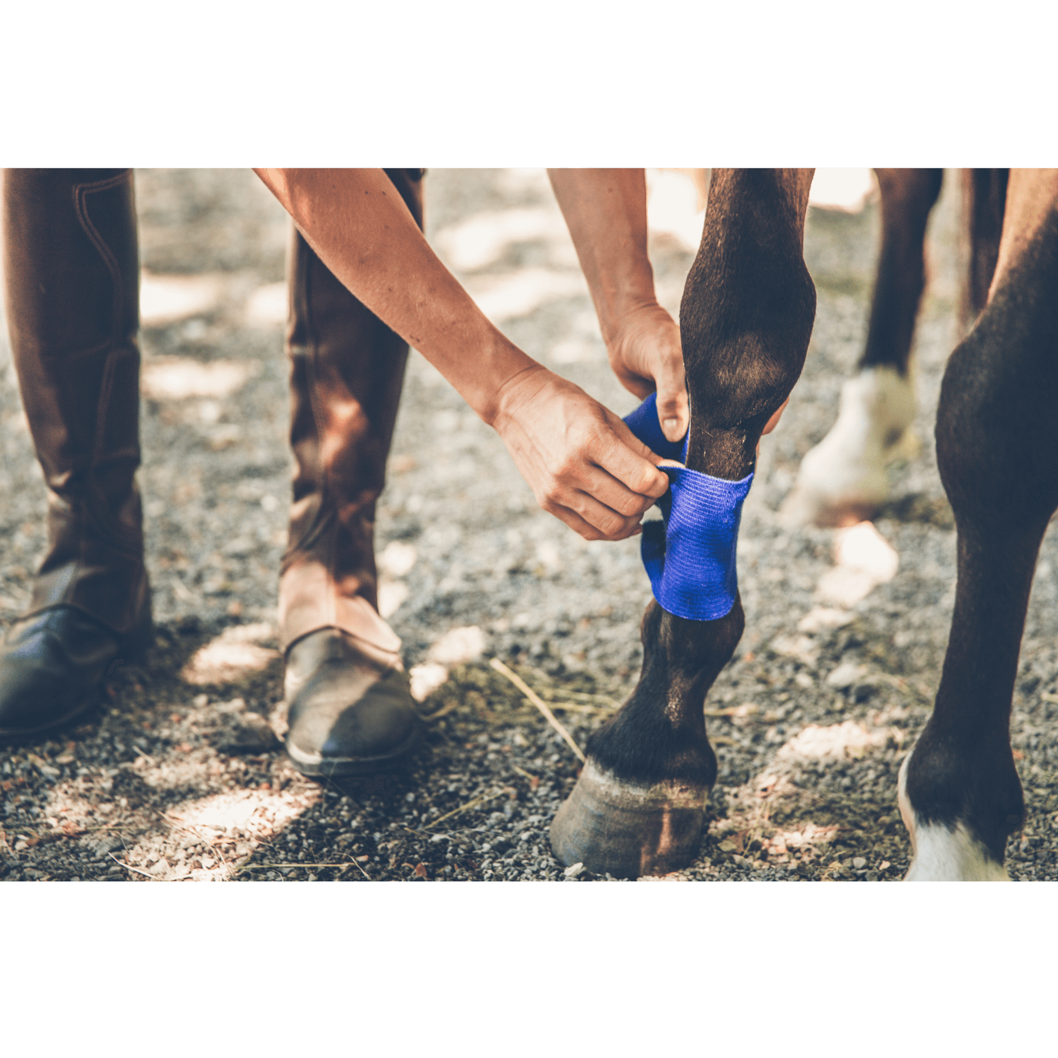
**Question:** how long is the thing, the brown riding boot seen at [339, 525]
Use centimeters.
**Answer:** Approx. 45.9 cm

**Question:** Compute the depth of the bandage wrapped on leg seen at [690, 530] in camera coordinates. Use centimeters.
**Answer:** Approx. 93.3 cm

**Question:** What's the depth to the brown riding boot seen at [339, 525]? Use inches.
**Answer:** Approx. 47.4 in

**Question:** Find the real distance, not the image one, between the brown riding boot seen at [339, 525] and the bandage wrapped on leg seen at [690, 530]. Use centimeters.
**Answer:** Approx. 36.4 cm

